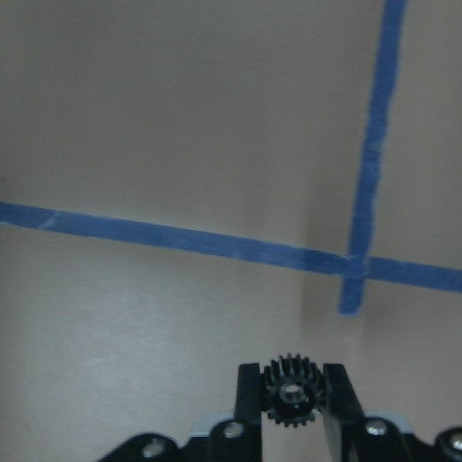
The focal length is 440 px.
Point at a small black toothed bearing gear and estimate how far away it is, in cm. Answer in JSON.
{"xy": [293, 380], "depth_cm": 14.7}
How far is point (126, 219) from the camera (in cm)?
20.2
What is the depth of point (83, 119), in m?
0.201
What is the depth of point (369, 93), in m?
0.191
